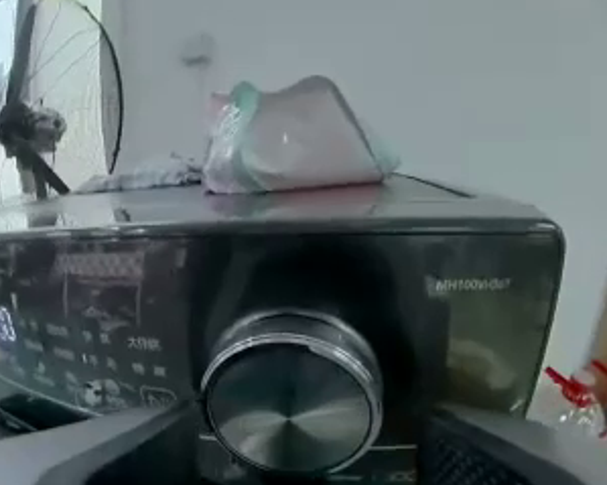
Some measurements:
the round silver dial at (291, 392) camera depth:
0.086 m
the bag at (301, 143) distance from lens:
0.230 m
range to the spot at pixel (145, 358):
0.105 m
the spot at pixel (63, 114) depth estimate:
0.972 m
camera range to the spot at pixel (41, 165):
0.746 m
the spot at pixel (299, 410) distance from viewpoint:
0.086 m
